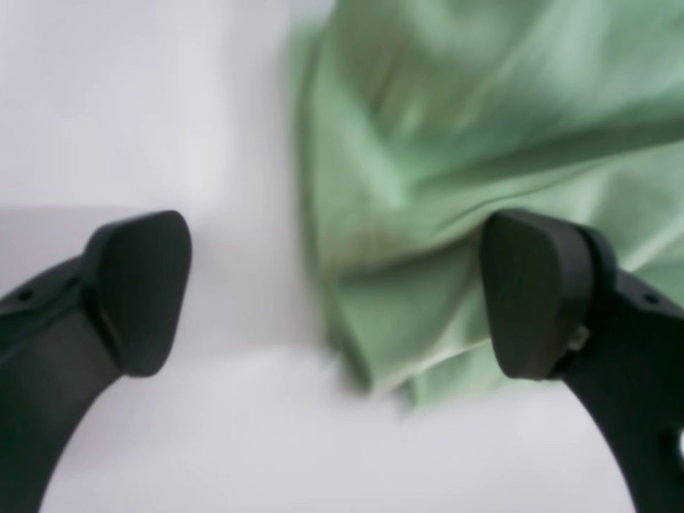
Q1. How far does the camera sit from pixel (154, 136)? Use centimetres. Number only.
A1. 11.2

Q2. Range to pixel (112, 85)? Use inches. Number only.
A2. 4.3

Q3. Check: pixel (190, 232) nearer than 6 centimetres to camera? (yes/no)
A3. no

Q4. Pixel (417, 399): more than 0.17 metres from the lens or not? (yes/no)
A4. no

